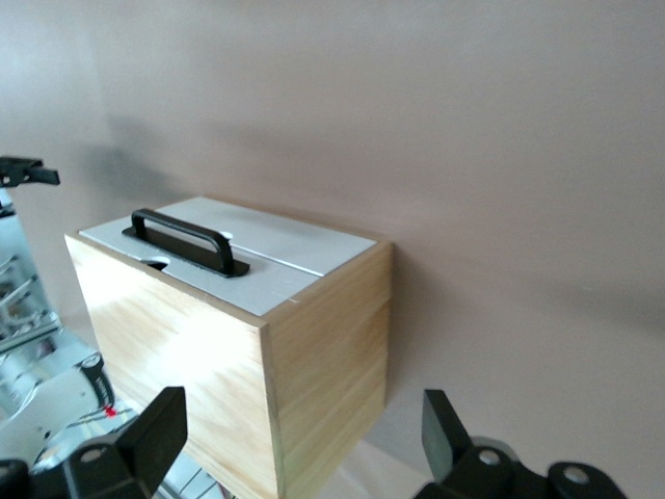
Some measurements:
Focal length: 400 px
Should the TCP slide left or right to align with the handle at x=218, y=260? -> left
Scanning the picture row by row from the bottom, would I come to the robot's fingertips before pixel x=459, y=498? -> no
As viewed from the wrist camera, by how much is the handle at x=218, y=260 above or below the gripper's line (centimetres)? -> up by 2.4
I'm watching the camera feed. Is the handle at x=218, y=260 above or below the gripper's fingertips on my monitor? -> above
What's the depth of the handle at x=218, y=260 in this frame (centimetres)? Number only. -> 39.5
